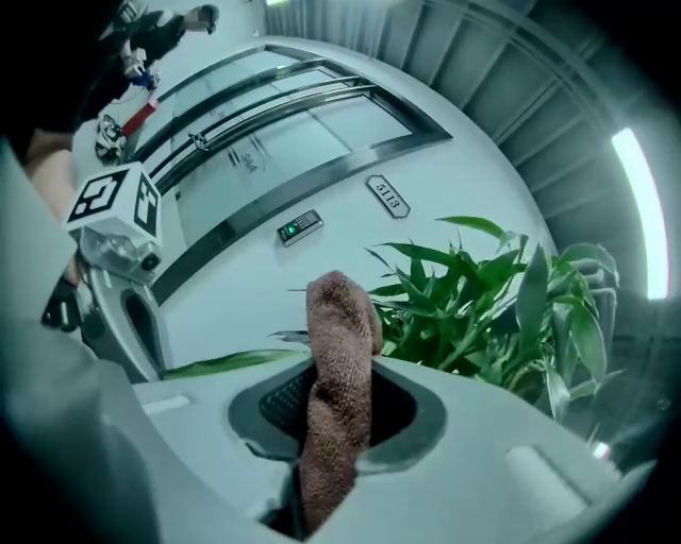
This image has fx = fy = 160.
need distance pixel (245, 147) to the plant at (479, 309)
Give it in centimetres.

Around 136.5 cm.

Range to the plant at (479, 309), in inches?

I'd estimate 8.5 in.

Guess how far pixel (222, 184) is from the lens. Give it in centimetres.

The depth is 74.4 cm.

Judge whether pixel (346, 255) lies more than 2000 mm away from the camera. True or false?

false

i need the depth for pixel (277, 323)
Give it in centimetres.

59.0 cm from the camera.

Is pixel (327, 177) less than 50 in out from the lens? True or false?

true

